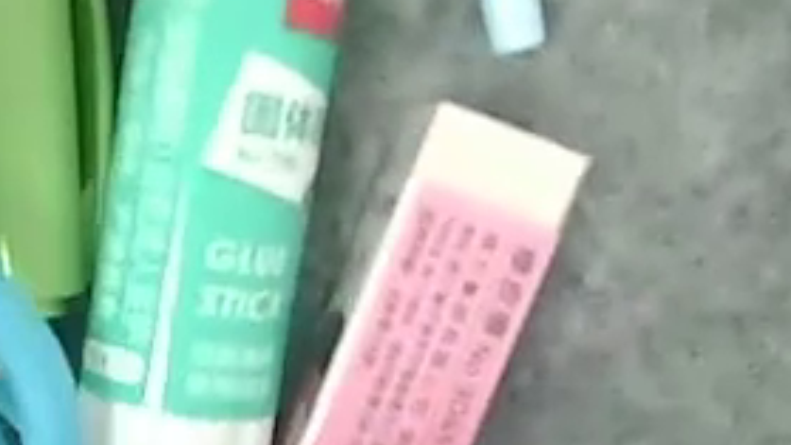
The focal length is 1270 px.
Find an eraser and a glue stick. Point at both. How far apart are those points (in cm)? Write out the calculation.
Eraser: pixel (404, 401), depth ≈ 13.2 cm
Glue stick: pixel (233, 103), depth ≈ 12.1 cm
Gap across the image ≈ 3.4 cm
Depth gap = 13.2 − 12.1 = 1.1 cm
Total distance = √(gap across the image² + depth gap²) = √(3.4² + 1.1²) = 3.6 cm
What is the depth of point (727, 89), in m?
0.137
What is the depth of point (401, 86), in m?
0.135
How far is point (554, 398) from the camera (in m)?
0.141
